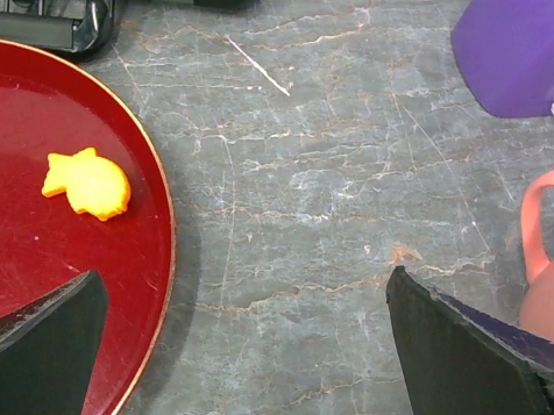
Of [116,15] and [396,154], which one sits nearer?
[396,154]

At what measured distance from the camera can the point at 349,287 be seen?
0.987 ft

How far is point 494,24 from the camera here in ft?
1.118

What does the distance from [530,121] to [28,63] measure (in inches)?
13.59

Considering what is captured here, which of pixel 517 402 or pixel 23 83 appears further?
pixel 23 83

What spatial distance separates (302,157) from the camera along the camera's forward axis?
1.100ft

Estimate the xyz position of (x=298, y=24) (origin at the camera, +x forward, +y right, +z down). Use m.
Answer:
(0.383, 0.016, -0.137)

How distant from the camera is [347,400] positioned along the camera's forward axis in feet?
0.897

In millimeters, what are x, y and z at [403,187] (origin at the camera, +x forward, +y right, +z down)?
(332, 82, -13)

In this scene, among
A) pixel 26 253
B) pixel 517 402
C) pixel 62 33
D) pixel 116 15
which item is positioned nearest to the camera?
pixel 517 402

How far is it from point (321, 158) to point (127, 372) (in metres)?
0.179

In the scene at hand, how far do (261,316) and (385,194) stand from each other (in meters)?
0.114

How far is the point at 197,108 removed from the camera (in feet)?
1.130

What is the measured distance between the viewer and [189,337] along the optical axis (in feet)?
0.918

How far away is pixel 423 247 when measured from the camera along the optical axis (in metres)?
0.316

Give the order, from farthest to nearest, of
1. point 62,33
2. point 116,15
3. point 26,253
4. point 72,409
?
1. point 116,15
2. point 62,33
3. point 26,253
4. point 72,409

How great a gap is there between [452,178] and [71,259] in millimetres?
246

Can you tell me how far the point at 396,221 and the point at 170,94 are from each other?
0.174m

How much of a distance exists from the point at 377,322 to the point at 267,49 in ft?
0.684

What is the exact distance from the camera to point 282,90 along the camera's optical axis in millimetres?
357

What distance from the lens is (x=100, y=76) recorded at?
349mm

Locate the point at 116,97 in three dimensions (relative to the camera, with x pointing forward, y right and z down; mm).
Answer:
(310, -100, -68)

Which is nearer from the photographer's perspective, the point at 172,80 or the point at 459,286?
the point at 459,286
